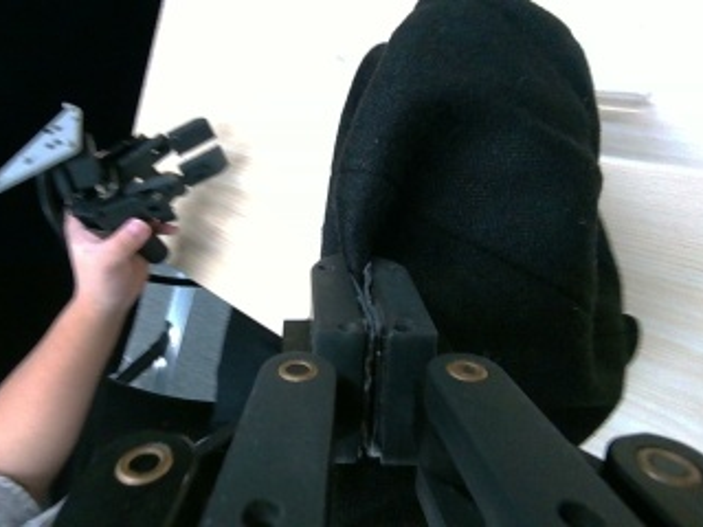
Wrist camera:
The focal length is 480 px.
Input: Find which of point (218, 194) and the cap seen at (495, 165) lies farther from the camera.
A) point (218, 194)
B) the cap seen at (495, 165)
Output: A) point (218, 194)
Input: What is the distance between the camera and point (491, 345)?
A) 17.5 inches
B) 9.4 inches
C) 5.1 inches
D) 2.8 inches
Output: C) 5.1 inches
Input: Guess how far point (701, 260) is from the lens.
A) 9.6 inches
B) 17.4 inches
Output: A) 9.6 inches
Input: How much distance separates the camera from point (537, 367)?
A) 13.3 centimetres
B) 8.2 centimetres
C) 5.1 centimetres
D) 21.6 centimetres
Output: A) 13.3 centimetres
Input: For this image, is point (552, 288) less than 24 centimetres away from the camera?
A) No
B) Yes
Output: B) Yes
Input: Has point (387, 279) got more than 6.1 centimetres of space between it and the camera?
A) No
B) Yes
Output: B) Yes
